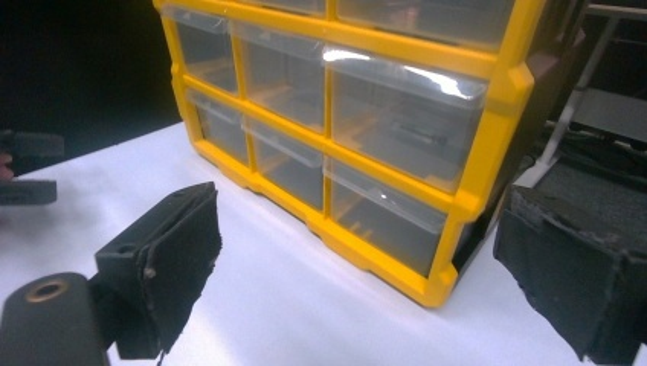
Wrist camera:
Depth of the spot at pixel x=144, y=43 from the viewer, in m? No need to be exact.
0.51
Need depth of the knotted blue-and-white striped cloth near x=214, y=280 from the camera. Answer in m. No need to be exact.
Not visible
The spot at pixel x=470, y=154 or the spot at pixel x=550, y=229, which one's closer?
spot at pixel x=550, y=229
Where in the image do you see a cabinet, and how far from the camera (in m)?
x=382, y=138, 0.25m
